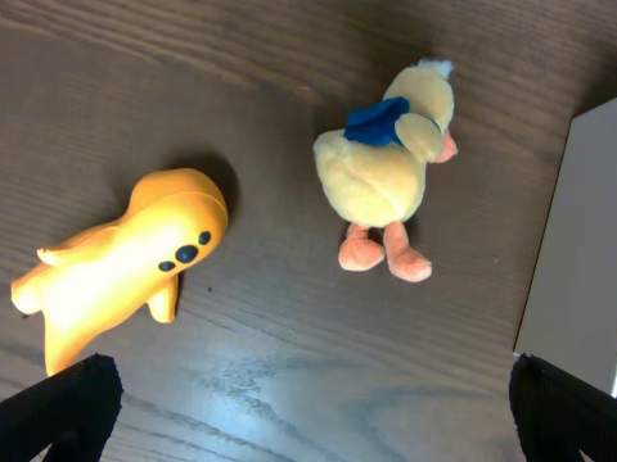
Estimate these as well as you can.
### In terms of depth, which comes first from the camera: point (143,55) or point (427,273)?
Point (427,273)

